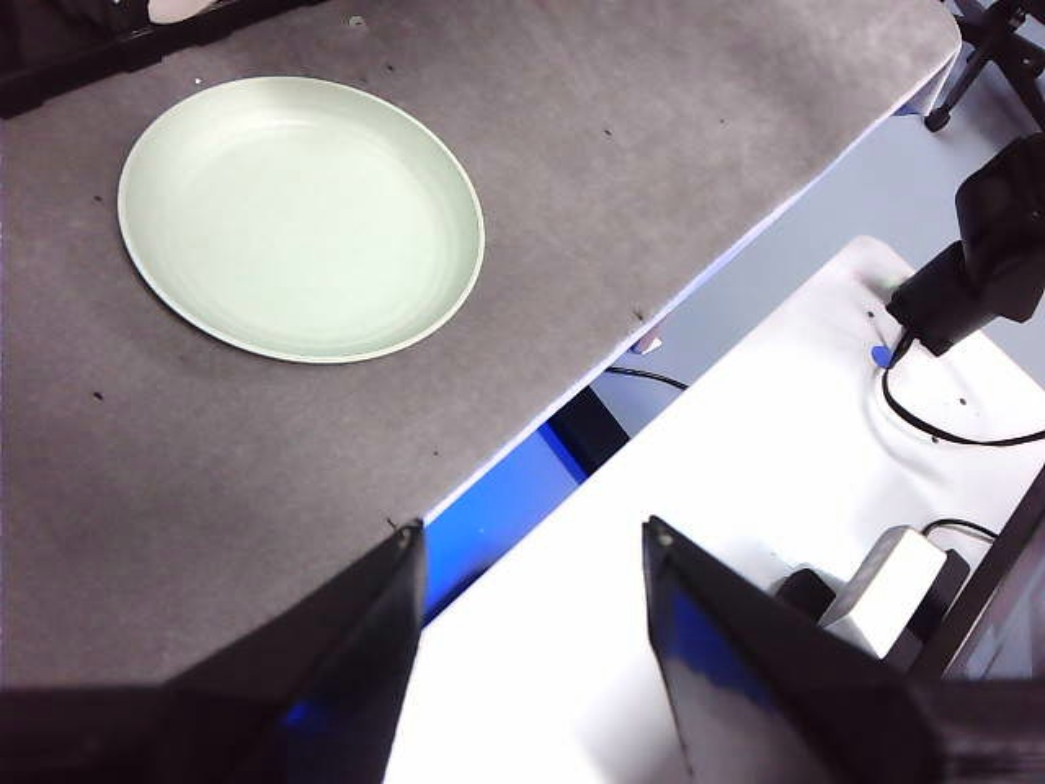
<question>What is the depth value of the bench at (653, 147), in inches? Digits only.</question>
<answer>22.6</answer>
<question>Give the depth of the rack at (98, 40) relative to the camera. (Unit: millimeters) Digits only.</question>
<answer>439</answer>
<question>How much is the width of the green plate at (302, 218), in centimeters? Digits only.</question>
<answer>20.0</answer>
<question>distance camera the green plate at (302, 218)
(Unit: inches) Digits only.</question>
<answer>17.5</answer>
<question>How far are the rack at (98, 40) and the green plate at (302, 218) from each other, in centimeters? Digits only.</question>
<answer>15.9</answer>
